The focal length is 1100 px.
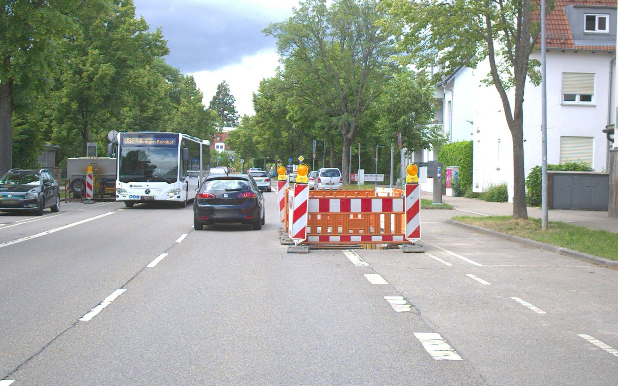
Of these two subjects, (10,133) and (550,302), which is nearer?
(550,302)

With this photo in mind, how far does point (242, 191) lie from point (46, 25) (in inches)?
719

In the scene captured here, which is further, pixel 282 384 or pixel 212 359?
pixel 212 359

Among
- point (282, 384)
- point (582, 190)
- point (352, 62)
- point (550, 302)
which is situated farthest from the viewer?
point (352, 62)

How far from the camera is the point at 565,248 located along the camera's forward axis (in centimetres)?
2088

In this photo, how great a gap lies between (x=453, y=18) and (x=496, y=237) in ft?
17.5

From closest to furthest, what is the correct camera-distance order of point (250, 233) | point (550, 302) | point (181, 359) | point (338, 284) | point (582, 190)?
point (181, 359) < point (550, 302) < point (338, 284) < point (250, 233) < point (582, 190)

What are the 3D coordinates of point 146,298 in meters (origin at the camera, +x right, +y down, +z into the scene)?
(-1.94, 1.31, 13.33)

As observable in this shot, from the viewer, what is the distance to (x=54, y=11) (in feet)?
139

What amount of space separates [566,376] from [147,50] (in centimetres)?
5478

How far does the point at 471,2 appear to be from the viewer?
28.9 meters

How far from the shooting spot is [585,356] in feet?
30.4

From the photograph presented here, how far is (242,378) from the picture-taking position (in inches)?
320

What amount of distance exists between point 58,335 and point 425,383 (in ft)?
12.9

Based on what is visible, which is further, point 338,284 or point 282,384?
point 338,284

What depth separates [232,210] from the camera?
2726 centimetres

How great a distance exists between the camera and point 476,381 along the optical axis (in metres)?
8.24

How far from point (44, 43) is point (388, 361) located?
37448mm

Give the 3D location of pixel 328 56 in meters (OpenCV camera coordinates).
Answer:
(1.52, -9.43, 79.08)

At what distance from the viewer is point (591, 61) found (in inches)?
1835

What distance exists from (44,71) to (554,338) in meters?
36.2

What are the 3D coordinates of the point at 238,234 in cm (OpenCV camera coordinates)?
(-165, 109, 2662)

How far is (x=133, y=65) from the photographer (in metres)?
61.7
